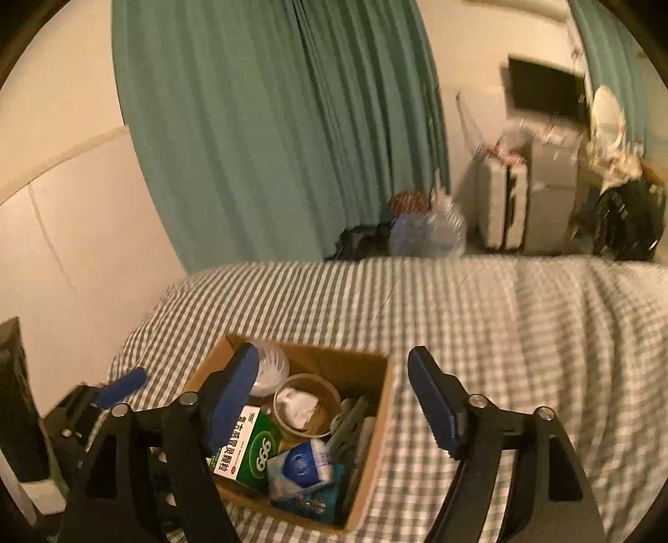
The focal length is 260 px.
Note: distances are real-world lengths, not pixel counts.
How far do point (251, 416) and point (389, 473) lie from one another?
0.171 meters

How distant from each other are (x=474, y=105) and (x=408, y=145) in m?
0.660

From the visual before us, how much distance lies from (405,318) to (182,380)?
0.398 meters

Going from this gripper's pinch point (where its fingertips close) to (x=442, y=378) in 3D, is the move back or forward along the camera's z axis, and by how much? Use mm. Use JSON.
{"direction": "back", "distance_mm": 40}

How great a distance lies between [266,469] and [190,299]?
1.314 ft

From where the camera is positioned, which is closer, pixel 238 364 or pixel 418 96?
pixel 238 364

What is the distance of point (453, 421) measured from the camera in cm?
6.9

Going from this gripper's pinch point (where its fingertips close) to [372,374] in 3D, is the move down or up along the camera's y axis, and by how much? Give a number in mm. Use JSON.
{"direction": "down", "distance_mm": 68}

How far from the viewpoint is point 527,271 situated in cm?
37.8

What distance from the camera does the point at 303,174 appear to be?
1513 millimetres

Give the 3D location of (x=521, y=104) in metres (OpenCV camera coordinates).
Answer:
(1.370, -1.282, 1.153)

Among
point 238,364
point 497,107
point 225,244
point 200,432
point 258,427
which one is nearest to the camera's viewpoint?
point 200,432

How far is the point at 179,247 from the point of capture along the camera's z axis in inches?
27.53

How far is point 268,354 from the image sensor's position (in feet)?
0.932

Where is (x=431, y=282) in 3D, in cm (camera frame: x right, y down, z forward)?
(16.9, 0.3, 42.4)

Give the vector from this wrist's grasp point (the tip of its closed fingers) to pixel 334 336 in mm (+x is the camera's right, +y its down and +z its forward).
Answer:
(0, 53, 274)

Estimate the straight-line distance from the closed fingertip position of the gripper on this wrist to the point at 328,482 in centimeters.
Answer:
17.0

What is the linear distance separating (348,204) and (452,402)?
2185mm

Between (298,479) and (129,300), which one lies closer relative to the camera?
(298,479)

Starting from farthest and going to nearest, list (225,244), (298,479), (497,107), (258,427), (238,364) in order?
(497,107) → (225,244) → (258,427) → (298,479) → (238,364)

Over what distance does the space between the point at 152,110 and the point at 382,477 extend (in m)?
1.054

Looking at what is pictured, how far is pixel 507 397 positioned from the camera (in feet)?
0.811

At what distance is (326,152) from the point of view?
1.876 meters

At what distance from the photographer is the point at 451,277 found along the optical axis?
41.8 cm

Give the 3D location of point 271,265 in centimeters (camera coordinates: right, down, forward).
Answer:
(-15.1, -3.6, 61.8)

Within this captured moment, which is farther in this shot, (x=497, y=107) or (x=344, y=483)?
(x=497, y=107)

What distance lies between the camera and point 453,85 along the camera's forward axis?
1.317 meters
